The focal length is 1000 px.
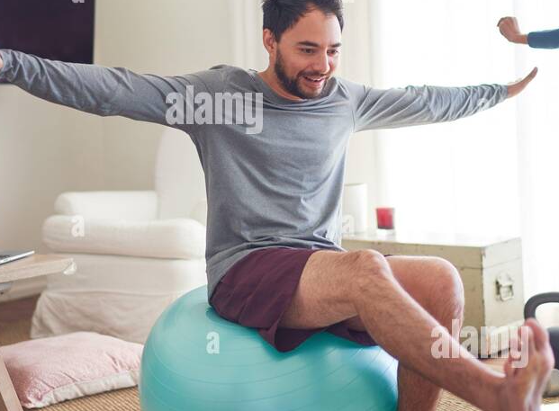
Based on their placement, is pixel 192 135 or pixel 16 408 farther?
pixel 16 408

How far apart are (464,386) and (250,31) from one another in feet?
9.77

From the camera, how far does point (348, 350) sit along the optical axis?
217cm

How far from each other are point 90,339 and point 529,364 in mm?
1973

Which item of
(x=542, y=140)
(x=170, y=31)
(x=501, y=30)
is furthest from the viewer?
(x=170, y=31)

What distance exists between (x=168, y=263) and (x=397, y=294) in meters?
1.76

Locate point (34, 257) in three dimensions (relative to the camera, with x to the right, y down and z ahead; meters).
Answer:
(-0.71, 0.15, 2.88)

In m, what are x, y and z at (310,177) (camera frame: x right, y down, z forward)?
(0.07, -0.07, 2.39)

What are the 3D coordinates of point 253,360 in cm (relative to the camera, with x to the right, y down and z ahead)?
(-6, 32, 211)

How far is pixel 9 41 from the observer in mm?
4287

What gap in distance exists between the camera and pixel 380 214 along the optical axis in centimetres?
381

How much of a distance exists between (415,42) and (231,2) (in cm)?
97

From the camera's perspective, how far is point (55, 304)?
3.83 m

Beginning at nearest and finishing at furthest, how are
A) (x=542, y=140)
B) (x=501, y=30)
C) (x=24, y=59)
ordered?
(x=24, y=59), (x=501, y=30), (x=542, y=140)

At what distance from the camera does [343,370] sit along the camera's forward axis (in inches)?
83.8

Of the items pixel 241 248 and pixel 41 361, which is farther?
pixel 41 361

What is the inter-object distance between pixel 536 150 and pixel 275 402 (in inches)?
81.3

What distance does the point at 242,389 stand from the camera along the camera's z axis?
2.08 metres

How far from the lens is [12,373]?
3051mm

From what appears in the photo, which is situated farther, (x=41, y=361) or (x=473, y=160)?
(x=473, y=160)

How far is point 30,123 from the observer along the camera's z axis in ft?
15.6

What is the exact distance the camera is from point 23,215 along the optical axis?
15.6ft

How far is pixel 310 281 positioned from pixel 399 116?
676 mm
